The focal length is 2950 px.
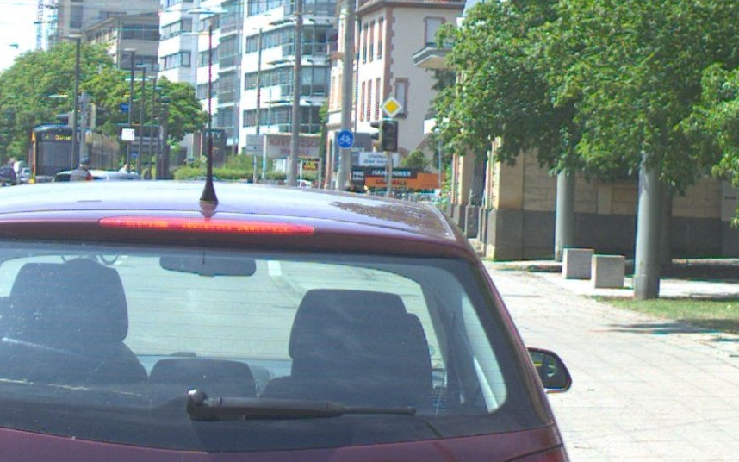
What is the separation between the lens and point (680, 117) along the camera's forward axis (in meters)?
40.0

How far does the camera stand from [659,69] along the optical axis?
39.4 m

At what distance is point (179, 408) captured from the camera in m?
5.78

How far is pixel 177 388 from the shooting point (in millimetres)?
5749

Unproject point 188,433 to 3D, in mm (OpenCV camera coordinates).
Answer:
(-333, 370, 5419)

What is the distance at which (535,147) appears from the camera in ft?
176

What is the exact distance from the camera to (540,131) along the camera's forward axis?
53554 mm

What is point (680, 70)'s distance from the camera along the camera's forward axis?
130 feet

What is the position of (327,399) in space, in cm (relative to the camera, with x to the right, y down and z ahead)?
(-8, 33, 584)

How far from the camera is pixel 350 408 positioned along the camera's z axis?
229 inches

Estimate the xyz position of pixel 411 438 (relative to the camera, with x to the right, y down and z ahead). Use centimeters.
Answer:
(8, 39, 555)

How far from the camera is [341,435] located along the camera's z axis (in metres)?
5.44
